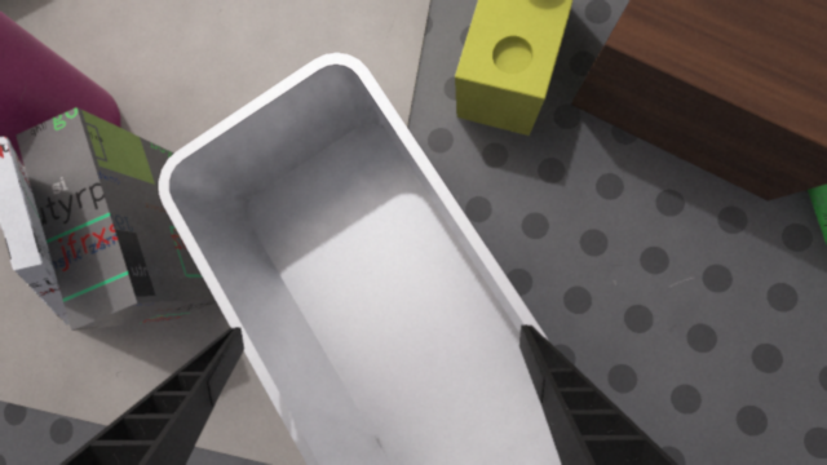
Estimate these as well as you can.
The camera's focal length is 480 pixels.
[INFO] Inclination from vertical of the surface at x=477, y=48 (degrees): 90 deg
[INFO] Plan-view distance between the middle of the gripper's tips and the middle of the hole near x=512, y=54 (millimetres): 140 mm
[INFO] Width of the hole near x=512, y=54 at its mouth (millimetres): 20 mm
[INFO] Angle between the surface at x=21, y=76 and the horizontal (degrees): 83 deg
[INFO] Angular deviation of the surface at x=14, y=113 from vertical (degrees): 7 deg
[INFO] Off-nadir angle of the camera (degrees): 9 deg
